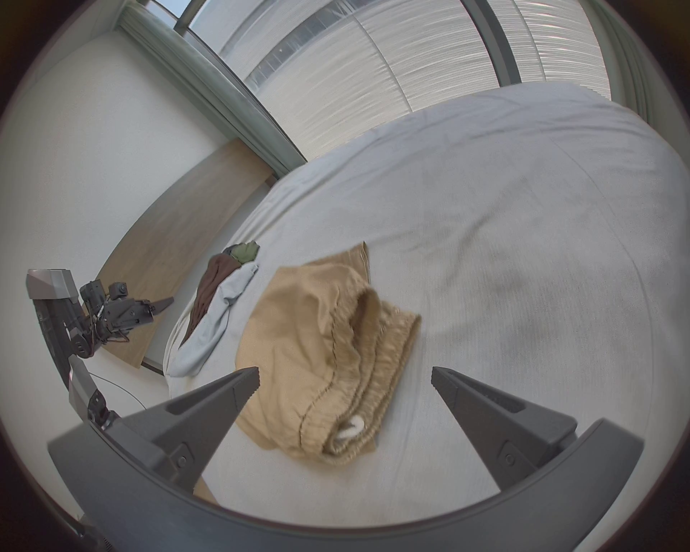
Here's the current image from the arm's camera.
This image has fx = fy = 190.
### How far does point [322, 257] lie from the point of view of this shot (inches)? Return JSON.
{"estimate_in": 13.0}

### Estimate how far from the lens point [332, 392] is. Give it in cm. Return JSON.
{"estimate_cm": 14.4}

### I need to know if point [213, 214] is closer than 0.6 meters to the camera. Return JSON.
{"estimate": false}

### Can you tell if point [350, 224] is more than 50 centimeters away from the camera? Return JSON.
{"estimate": false}

